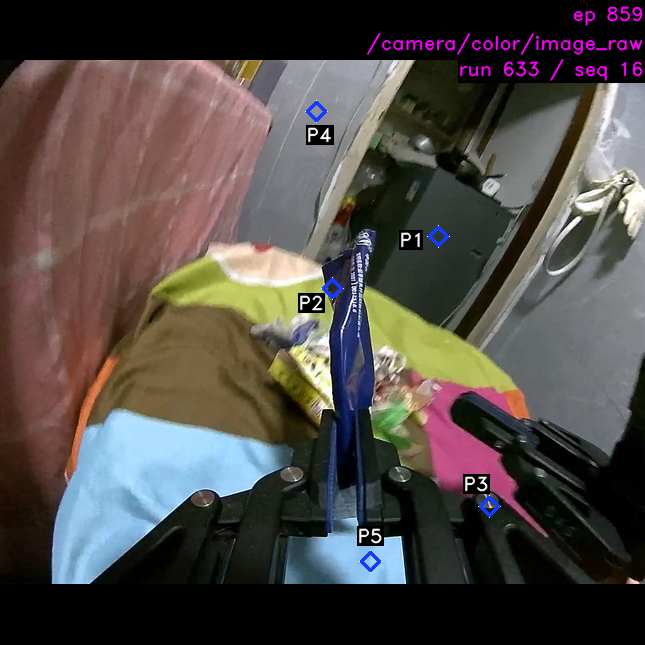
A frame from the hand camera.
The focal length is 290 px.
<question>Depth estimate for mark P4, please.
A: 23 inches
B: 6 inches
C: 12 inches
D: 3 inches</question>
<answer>A</answer>
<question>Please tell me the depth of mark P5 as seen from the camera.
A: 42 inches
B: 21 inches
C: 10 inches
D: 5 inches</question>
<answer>D</answer>
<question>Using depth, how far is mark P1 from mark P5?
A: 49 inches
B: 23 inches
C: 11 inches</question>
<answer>A</answer>
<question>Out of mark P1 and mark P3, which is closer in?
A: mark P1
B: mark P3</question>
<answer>B</answer>
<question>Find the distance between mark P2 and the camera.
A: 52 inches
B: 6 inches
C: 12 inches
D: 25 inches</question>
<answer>B</answer>
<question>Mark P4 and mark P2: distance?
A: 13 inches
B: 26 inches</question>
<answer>B</answer>
